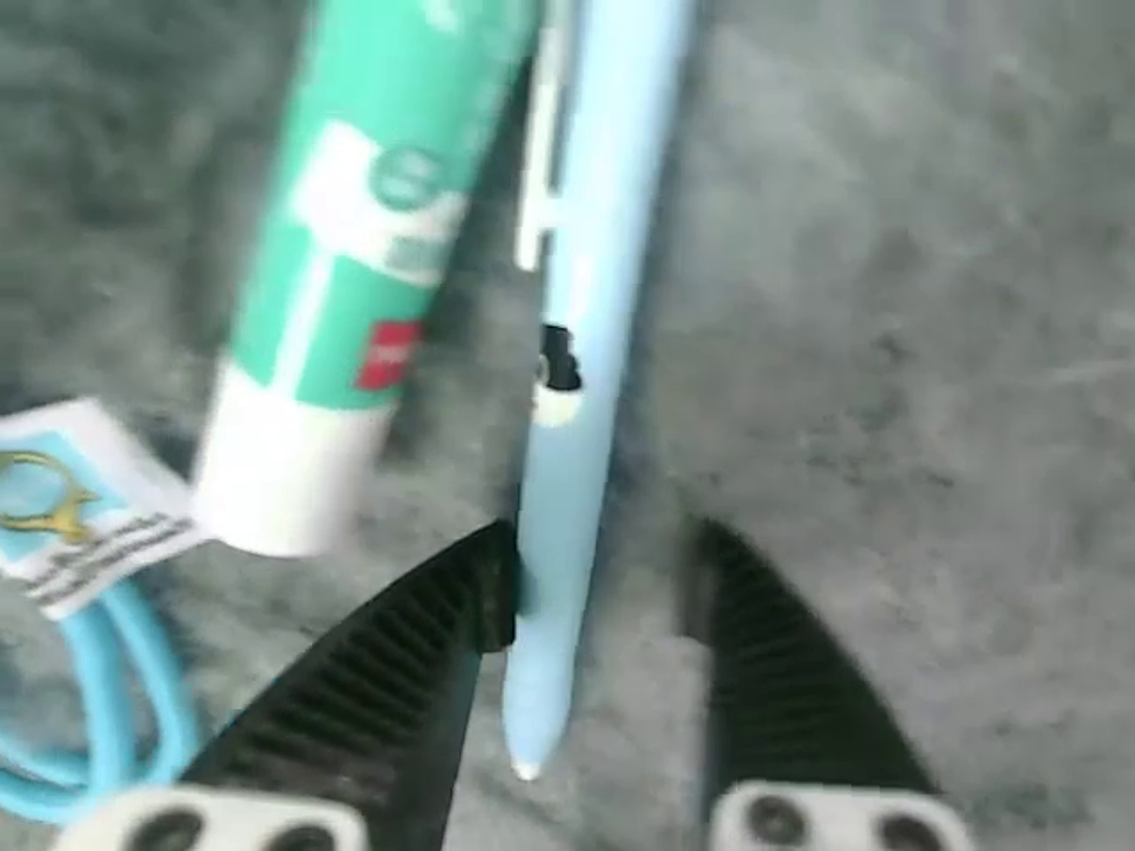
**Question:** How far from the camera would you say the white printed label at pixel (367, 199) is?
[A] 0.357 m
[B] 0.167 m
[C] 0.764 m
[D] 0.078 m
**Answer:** D

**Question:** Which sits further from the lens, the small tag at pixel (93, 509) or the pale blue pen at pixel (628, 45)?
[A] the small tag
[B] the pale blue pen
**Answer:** A

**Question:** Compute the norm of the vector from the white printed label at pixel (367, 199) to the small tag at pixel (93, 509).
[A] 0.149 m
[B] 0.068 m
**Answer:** B

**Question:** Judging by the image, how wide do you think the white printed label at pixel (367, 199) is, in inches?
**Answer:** 0.6 in

